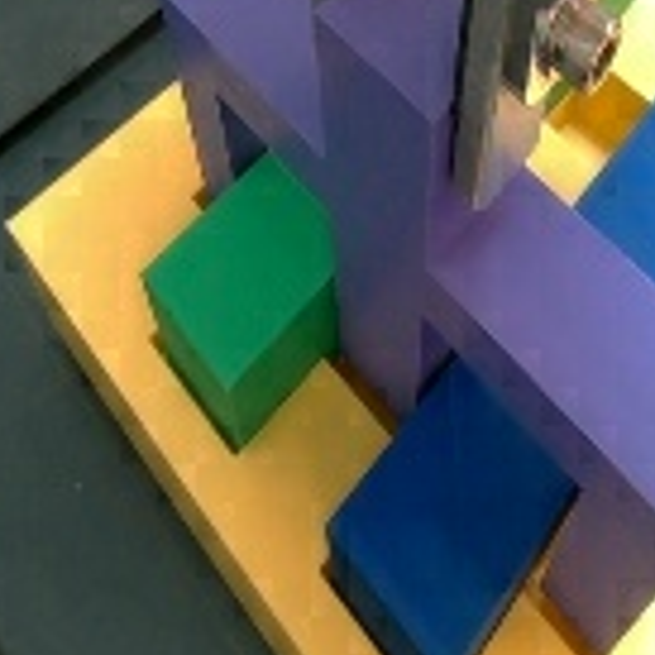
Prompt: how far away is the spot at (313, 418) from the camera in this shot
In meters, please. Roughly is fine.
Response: It's about 0.21 m away.

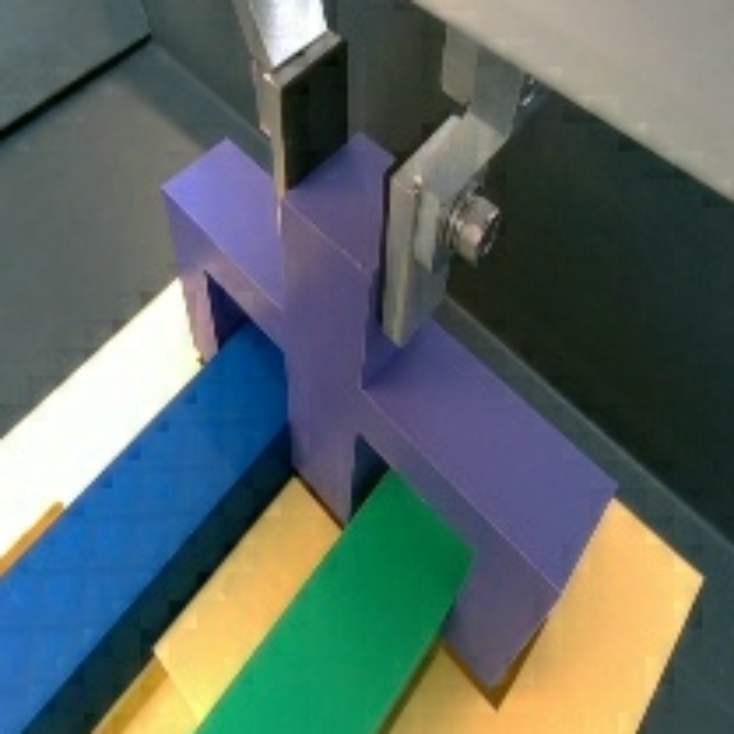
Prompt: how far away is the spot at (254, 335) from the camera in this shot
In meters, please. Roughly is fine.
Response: It's about 0.21 m away.

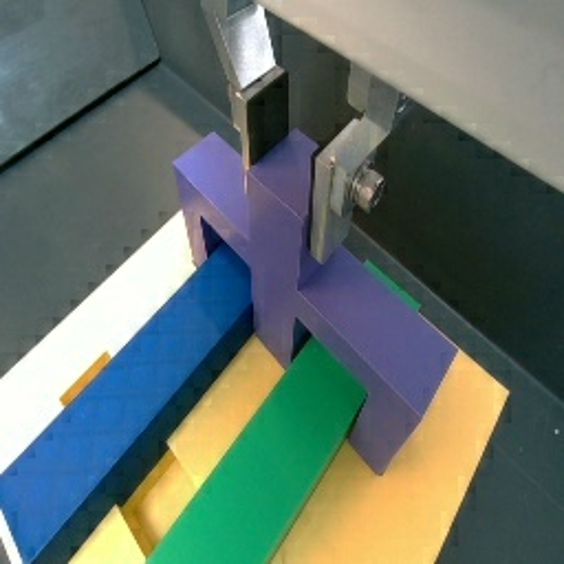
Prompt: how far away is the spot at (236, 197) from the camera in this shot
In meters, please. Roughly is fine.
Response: It's about 0.19 m away.

